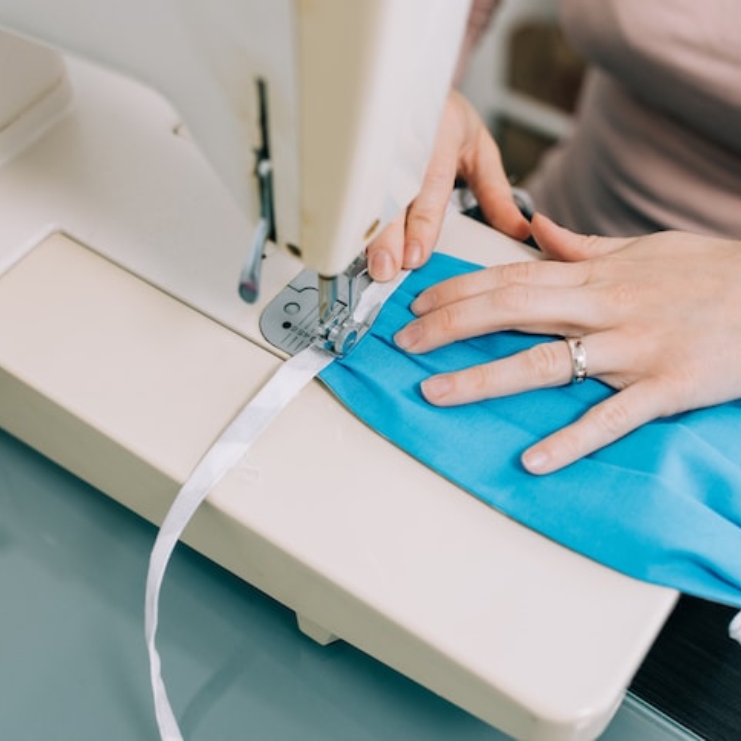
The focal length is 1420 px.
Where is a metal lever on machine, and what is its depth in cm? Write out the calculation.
Position in the image: (265, 204)
Opposite edges: (251, 302), (262, 78)
Apparent size = sqrt((262 - 251)^2 + (302 - 78)^2) = 224 px
Physical size ≈ 7.6 cm
Distance from the camera = focal length * physical size / apparent size = 1420 * 7.6 / 224 = 48.2 cm
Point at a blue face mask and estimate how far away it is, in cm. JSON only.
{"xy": [614, 493], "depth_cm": 49.0}
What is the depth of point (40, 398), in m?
0.527
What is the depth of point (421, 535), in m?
0.486
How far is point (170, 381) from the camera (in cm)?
52.4
